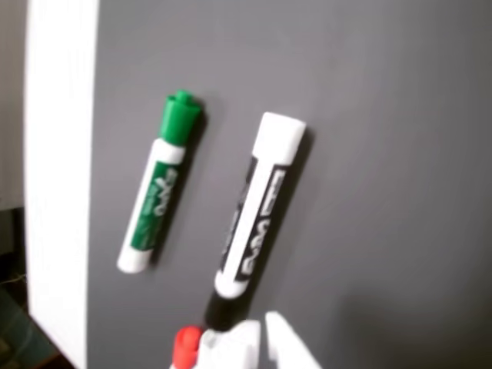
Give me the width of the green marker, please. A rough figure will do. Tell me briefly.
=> 0.02 m, roughly.
